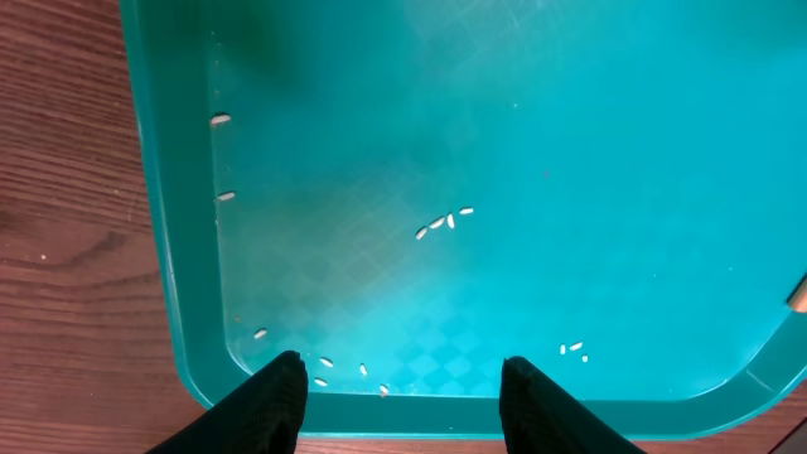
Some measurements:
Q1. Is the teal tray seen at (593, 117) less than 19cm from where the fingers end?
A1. Yes.

